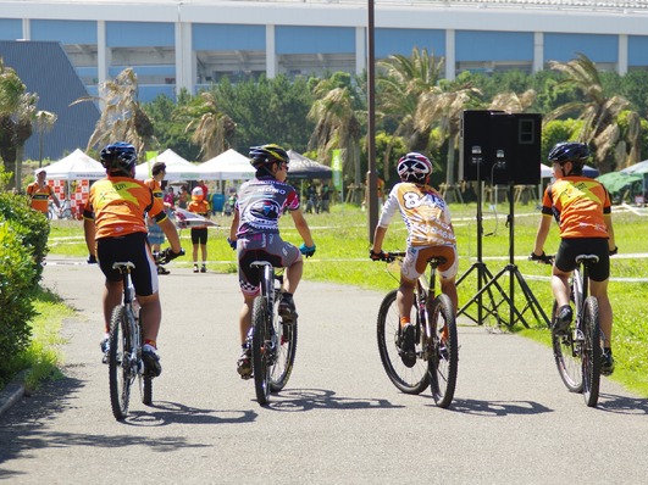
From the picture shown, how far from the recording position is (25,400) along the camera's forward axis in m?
8.65

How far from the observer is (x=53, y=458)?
22.0 ft

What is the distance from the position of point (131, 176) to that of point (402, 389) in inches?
93.5

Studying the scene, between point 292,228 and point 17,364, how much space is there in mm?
29430

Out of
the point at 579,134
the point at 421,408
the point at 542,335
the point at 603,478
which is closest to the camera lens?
the point at 603,478

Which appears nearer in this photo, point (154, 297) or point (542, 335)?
point (154, 297)

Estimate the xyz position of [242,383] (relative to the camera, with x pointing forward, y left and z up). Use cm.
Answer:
(949, 60, -103)

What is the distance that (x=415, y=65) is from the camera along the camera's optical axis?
228 ft

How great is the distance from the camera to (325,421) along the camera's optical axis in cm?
784

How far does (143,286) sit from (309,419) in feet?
4.61

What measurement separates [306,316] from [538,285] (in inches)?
193

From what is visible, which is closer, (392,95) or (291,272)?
(291,272)

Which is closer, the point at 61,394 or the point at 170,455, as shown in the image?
the point at 170,455

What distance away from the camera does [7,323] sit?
340 inches

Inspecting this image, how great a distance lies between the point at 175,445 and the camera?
23.1 ft

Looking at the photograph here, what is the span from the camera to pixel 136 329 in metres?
8.14

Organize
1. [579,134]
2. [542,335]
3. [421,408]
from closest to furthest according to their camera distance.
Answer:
[421,408] → [542,335] → [579,134]

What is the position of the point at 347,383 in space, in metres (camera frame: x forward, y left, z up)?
(9.44, -0.17, -1.03)

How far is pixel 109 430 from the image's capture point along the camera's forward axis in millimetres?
7520

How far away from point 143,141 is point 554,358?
60.0m

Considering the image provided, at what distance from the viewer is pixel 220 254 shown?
27.6 meters

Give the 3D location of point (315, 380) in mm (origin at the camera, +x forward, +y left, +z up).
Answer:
(9595, 63, -1024)

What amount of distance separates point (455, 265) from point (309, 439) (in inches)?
82.4
